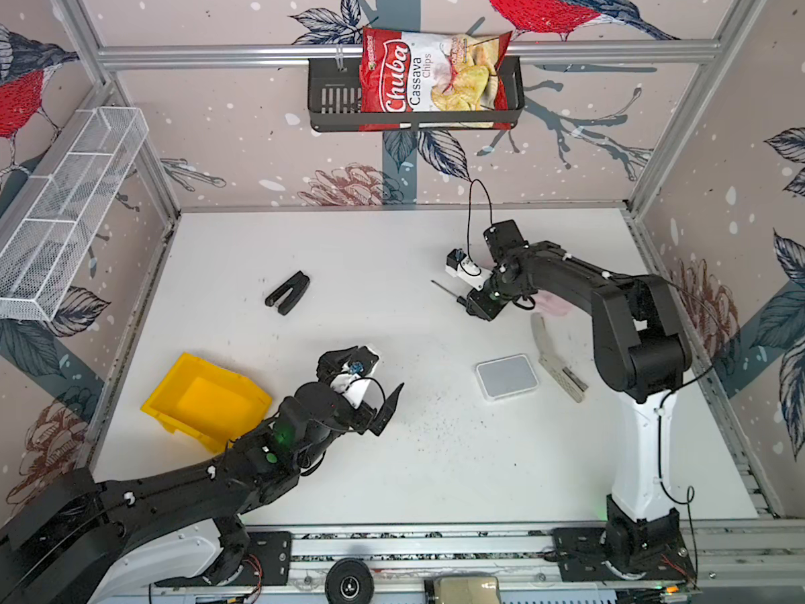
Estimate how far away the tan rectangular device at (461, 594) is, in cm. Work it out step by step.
Edges: (423, 596), (499, 592)
Real span: about 10.7 cm
Apparent span = sqrt((499 - 423)^2 + (596 - 592)^2) = 76 px
Focal length: about 490 px
Distance from the camera = focal length * real span / apparent span = 490 * 10.7 / 76 = 69.0 cm
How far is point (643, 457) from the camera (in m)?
0.62
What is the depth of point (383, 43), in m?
0.87
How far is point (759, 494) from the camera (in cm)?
82.9
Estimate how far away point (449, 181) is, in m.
1.23
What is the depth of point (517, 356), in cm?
95.4
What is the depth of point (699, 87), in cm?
99.6
